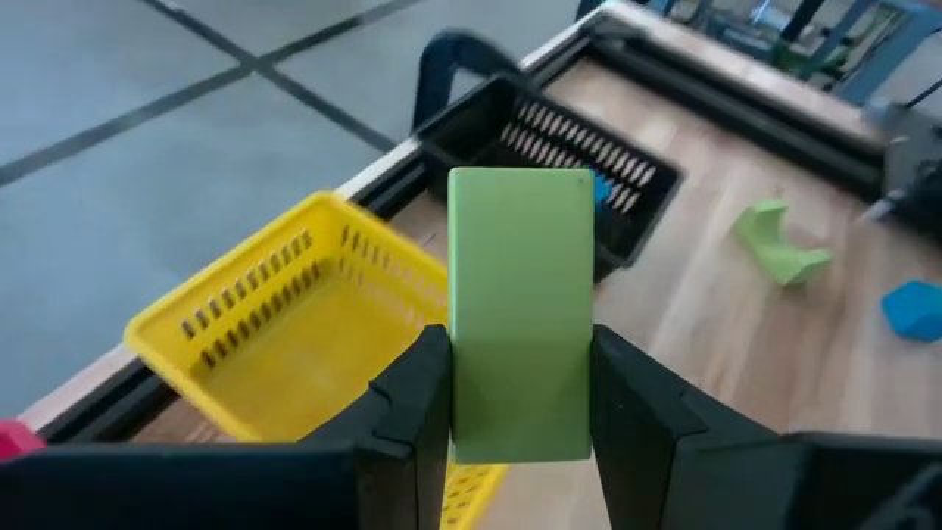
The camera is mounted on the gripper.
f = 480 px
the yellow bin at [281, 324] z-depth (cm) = 26
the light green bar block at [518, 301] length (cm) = 6
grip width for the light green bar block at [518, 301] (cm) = 3
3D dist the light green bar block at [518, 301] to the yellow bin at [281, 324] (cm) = 19
